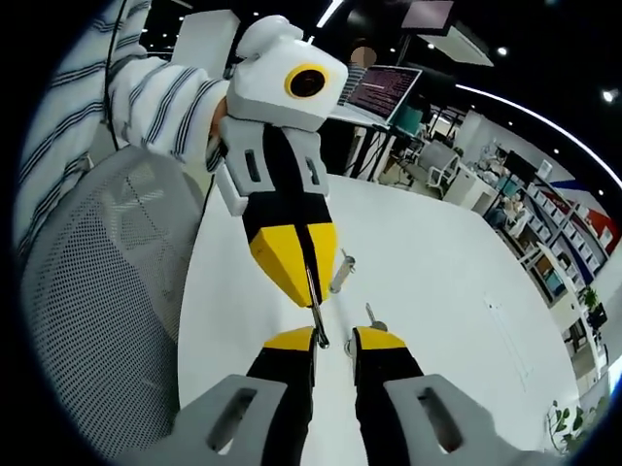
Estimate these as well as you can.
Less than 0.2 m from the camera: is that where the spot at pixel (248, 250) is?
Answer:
No
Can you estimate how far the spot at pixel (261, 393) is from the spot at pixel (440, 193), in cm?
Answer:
About 380.1 cm, straight-line.
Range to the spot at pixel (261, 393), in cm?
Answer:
Approximately 5.2 cm.
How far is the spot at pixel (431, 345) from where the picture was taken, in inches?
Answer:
Around 9.8 in.
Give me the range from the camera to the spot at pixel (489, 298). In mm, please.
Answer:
The depth is 372 mm.
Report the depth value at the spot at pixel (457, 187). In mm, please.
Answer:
About 2803 mm.
